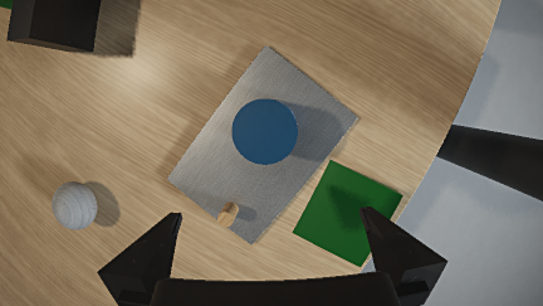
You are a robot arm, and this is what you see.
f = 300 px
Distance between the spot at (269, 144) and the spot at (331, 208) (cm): 11.8
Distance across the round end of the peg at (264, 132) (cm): 4.8
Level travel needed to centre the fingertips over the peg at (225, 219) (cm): 7.0
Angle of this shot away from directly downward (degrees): 11
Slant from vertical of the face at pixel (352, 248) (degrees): 76
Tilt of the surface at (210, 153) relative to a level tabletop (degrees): 0
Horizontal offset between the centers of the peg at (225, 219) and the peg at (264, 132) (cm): 9.4
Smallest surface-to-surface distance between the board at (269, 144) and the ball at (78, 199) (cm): 9.7
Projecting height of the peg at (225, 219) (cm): 2.9
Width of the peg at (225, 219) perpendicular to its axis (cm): 1.5
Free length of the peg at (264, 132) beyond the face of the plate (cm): 6.7
